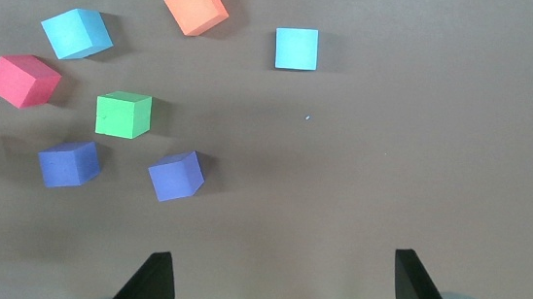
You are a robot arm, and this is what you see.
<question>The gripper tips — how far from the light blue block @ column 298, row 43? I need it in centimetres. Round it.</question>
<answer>43 centimetres from the fingertips.</answer>
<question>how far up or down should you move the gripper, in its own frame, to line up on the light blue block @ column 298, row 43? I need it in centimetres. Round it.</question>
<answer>The gripper should go 13 centimetres up.</answer>
